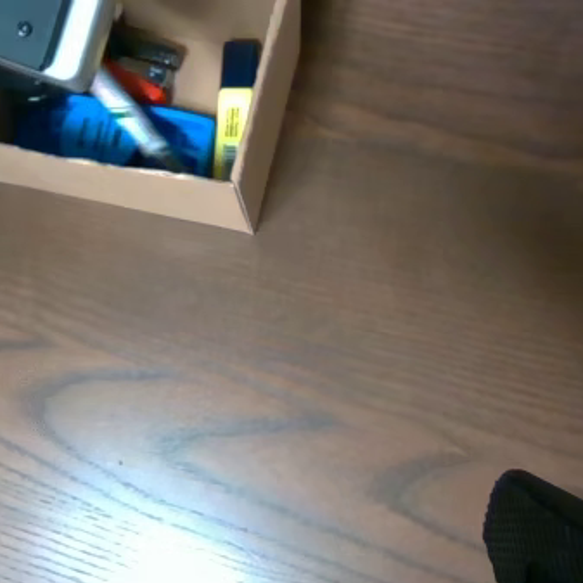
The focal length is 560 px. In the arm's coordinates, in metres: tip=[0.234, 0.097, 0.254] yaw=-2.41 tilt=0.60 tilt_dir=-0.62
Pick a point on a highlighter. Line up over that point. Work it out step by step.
Highlighter: pixel (243, 51)
Spot straight below the gripper: (279, 427)
Error right in the picture ≈ -0.021 m
Error up in the picture ≈ 0.247 m
Picture right, in the arm's axes = (cos(yaw), sin(yaw)) = (cos(-2.41), sin(-2.41)) = (-0.744, -0.668)
Picture up, in the arm's axes = (-sin(yaw), cos(yaw)) = (0.668, -0.744)
Move = error right × picture right + error up × picture up = -0.021 × (-0.744, -0.668) + 0.247 × (0.668, -0.744) = (0.181, -0.170) m
Target = tip + move = (0.234, 0.097) + (0.181, -0.170) = (0.415, -0.073) m
Length of the move = √(0.181² + (-0.170)²) = 0.248 m
Lined up before the move (within 0.02 m)? 0.248 ≥ 0.02, so no
